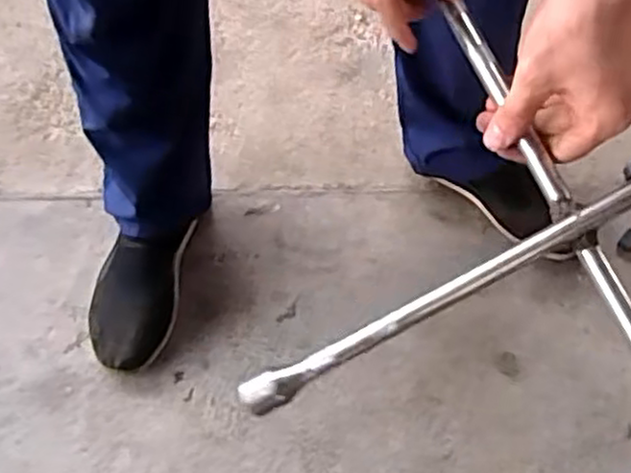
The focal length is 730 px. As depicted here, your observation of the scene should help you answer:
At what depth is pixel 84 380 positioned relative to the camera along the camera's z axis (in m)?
0.899

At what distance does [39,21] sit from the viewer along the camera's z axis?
1209 mm

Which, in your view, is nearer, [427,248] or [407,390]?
[407,390]

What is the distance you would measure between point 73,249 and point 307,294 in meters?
0.313

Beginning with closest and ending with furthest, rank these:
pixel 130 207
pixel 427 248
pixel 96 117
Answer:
pixel 96 117 < pixel 130 207 < pixel 427 248

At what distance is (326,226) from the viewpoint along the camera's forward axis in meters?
0.976

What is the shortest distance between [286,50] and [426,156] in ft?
1.061

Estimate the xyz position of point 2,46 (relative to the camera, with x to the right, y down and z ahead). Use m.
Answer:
(-0.485, -0.297, 1.195)

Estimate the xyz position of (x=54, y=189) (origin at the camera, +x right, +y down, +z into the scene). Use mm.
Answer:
(-355, -64, 1040)

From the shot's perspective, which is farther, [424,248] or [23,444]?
[424,248]

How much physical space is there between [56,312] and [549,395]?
2.030ft

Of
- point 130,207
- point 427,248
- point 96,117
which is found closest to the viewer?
point 96,117

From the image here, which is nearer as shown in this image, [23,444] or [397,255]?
[23,444]

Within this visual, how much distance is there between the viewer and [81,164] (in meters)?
1.059

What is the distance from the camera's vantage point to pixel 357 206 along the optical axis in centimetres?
101.2

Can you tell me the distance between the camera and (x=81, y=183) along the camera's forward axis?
1.042 metres

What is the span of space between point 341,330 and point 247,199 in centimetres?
23.1

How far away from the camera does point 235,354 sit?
2.985ft

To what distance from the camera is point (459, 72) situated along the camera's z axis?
82.4 centimetres

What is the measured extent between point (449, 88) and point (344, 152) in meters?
0.251

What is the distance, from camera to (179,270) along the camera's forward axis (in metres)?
0.949

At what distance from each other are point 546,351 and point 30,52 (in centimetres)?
89.3

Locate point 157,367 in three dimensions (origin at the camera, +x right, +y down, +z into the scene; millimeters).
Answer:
(-190, 161, 909)
